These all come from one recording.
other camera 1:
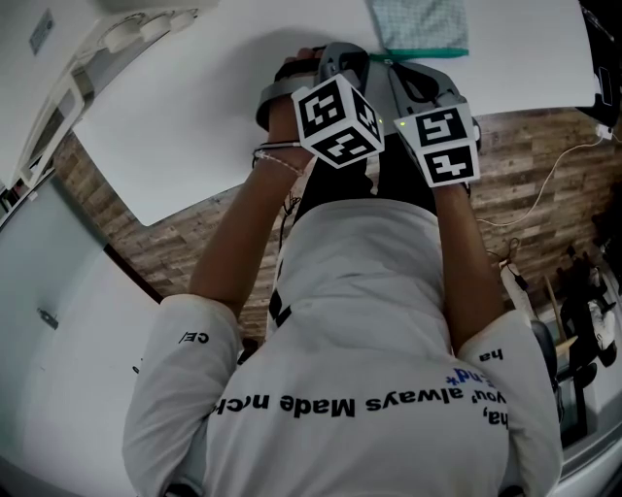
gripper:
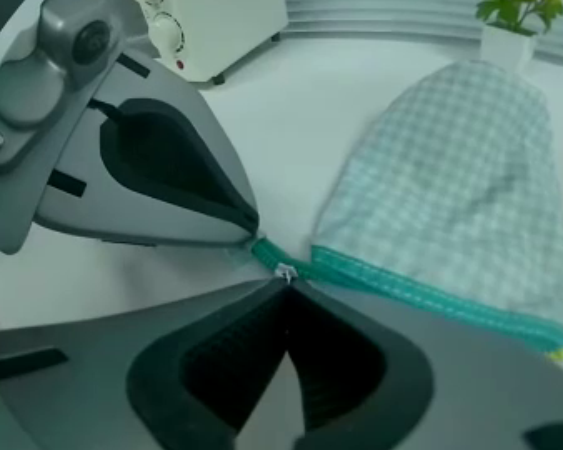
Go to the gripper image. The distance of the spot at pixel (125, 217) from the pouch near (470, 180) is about 7.3 inches.
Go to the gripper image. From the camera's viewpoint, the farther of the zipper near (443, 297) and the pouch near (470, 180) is the pouch.
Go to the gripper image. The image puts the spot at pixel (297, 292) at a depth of 4.3 inches.
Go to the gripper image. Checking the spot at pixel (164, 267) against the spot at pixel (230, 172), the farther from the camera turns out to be the spot at pixel (164, 267).
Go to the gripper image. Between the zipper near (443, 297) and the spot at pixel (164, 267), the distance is 6.1 inches.
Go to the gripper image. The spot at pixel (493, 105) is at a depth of 4.7 inches.
